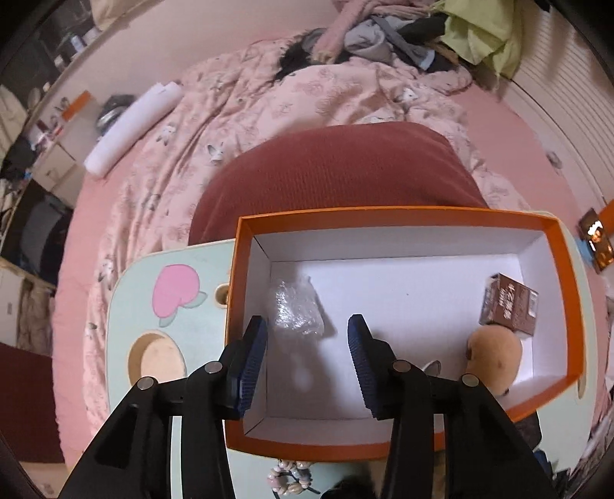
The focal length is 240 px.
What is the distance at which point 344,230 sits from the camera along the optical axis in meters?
0.139

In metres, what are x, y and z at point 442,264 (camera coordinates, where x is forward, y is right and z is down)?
(0.162, 0.105, 0.002)

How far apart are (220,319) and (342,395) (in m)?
0.112

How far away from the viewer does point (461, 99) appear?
1.640 feet

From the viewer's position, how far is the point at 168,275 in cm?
20.3

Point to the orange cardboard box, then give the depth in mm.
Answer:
(403, 216), 125 mm

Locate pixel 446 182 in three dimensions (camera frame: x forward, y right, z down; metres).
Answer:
(0.193, 0.136, -0.077)

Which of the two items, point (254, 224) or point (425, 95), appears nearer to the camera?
point (254, 224)

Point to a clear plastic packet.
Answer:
(296,311)

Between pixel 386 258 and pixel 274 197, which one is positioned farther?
pixel 274 197

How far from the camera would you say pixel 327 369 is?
0.148 meters

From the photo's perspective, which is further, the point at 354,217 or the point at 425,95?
the point at 425,95

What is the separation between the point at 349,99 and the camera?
0.356 meters

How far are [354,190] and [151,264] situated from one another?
21.5cm

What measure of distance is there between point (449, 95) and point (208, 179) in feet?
2.425

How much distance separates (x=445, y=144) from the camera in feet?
0.826

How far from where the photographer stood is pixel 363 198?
0.191 m

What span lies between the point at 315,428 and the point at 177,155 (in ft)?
2.059

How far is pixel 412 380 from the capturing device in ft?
0.218
